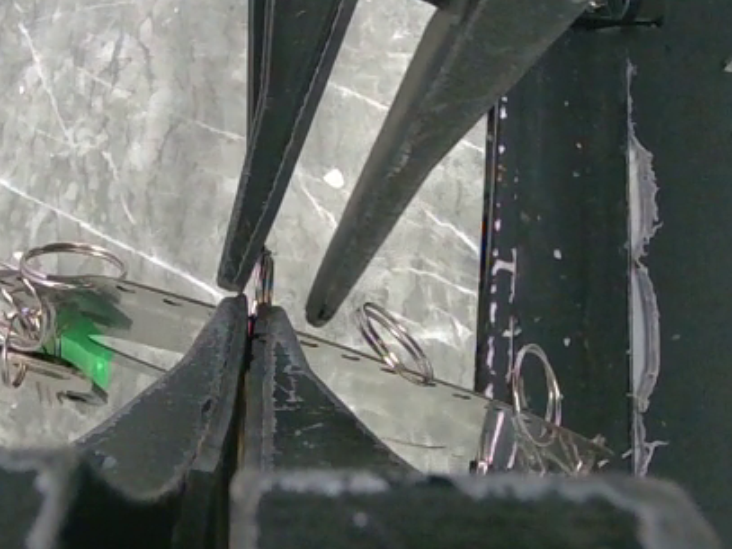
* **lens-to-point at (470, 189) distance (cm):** 38
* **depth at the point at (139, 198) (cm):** 38
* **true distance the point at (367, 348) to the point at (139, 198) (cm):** 14
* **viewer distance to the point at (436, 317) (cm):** 36
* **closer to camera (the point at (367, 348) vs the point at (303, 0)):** point at (303, 0)
